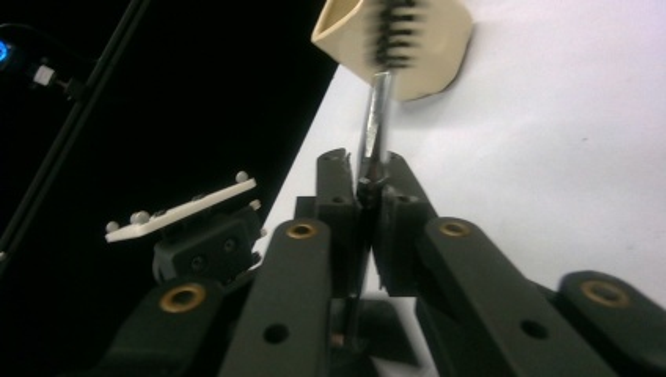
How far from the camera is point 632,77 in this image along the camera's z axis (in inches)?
6.98

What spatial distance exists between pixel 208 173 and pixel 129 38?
0.350 metres

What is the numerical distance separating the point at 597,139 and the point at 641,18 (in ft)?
0.243

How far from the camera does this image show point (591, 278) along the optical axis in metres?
0.062

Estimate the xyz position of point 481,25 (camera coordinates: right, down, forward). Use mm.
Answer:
(128, -139, 291)

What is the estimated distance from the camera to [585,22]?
0.697 feet

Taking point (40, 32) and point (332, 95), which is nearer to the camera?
point (332, 95)

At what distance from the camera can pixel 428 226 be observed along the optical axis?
77 millimetres

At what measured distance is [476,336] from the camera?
5.3 cm

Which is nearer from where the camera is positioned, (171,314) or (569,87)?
(171,314)

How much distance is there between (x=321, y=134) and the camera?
462mm

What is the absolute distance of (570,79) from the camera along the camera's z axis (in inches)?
8.03

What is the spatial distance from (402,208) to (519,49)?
0.229m

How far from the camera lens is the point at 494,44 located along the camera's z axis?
0.270m

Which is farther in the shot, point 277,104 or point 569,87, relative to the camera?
point 277,104

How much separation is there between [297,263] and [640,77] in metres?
0.211

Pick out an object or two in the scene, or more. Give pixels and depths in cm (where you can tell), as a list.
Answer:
- cream cup (440, 47): 26.7 cm
- thin bottle brush (374, 128)

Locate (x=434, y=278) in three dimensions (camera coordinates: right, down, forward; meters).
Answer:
(0.021, 0.019, 0.072)
